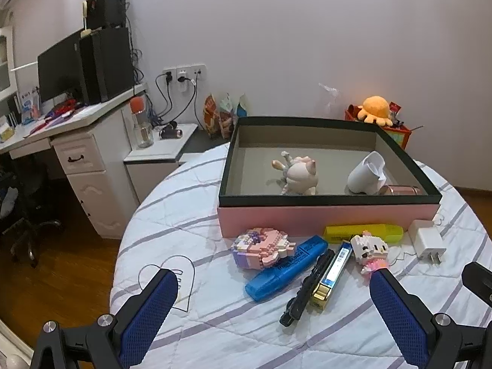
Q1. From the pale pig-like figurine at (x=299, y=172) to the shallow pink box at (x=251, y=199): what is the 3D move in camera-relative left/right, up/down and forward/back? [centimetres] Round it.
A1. Left: 5 centimeters; down: 3 centimeters; back: 5 centimeters.

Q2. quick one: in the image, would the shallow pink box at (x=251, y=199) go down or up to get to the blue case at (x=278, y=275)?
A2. Down.

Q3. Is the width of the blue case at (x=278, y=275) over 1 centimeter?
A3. Yes.

